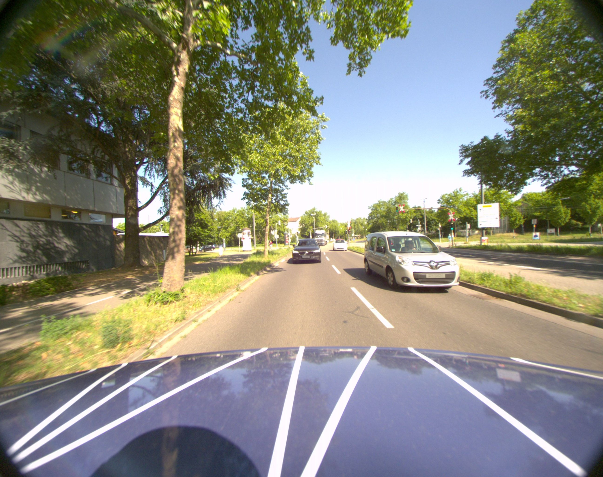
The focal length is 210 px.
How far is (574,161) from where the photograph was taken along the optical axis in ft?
50.9

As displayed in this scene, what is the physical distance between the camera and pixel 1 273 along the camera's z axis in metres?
9.22

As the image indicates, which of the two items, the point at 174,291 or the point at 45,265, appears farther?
the point at 45,265

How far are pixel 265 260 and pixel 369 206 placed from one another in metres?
68.1

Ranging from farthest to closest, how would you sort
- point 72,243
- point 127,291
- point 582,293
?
1. point 72,243
2. point 127,291
3. point 582,293

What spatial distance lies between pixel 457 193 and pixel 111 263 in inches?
2661

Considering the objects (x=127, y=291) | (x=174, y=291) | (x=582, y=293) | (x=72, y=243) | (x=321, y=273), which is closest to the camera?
(x=174, y=291)

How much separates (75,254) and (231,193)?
985 centimetres

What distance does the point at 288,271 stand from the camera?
11.3 m

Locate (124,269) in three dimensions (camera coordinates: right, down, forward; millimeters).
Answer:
(-10442, 1650, 12424)

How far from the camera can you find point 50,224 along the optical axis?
36.2 ft

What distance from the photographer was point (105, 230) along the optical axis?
13999 millimetres

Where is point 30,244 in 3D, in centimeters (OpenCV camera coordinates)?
(-1314, 17, 1023)

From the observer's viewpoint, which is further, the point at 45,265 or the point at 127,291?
the point at 45,265

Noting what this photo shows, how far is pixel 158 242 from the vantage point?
18.9m

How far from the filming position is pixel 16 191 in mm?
9449

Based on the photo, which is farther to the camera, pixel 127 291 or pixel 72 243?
pixel 72 243

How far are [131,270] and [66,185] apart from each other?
18.2 ft

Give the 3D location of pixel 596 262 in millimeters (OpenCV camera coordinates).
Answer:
(17019, 1236, 12268)

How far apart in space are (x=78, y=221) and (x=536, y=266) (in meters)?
26.0

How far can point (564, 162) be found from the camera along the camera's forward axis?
53.4 feet

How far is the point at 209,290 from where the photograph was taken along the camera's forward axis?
6532 millimetres

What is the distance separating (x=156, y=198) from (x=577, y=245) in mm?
40698
